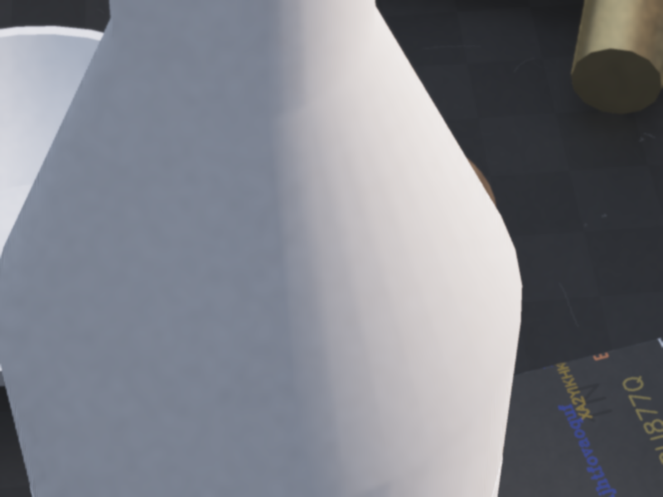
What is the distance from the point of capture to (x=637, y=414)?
1.408 ft

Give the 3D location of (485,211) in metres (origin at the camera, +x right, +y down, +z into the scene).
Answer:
(0.021, -0.005, 0.244)

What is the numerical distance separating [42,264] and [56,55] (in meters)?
0.279

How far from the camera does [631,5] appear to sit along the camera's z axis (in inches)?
20.64

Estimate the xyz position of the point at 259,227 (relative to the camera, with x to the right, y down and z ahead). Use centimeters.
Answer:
(-0.9, -0.3, 21.0)

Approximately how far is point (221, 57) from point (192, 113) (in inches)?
0.40

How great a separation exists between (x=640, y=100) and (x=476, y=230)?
30.1cm

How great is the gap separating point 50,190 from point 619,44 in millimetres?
313

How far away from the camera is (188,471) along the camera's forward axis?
0.227 metres

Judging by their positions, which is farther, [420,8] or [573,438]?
[420,8]

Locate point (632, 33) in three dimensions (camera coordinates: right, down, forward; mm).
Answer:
(88, -63, 517)

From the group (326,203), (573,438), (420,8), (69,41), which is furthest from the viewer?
(420,8)

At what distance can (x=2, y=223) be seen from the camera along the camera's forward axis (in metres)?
0.499

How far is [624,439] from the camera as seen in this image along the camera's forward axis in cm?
42.4

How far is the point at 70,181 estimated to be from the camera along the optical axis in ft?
0.731

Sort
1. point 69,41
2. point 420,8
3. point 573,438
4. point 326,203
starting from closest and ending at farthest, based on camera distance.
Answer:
point 326,203
point 573,438
point 69,41
point 420,8

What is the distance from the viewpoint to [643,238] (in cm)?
50.1

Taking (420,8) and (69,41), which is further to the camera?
(420,8)

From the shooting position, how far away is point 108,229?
0.217 metres

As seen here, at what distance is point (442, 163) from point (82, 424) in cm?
5.8

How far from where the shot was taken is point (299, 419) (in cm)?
22.3
